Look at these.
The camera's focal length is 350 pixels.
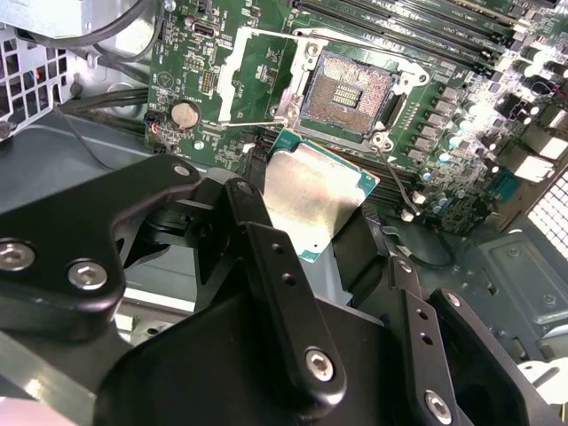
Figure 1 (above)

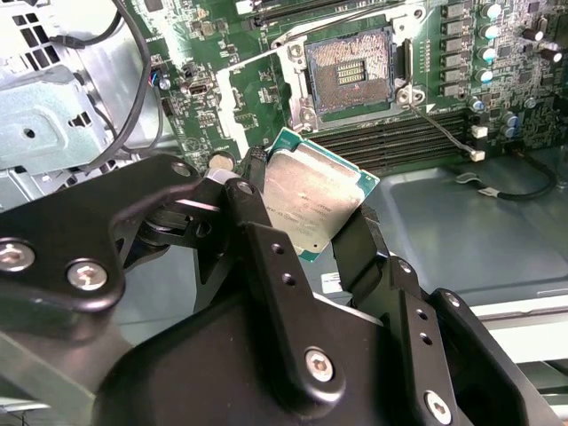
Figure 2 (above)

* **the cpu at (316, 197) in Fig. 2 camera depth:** 149 mm.
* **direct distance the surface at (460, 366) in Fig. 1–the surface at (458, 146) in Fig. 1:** 229 mm.
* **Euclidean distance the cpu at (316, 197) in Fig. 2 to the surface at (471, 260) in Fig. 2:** 128 mm.
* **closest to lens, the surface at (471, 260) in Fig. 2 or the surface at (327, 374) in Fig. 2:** The surface at (327, 374) in Fig. 2.
